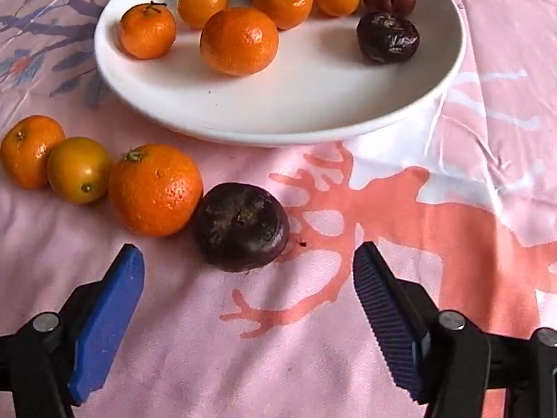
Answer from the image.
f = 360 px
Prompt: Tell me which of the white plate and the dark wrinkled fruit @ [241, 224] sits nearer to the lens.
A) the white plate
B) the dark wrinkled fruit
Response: B

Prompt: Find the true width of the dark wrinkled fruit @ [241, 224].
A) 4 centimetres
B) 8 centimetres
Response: A

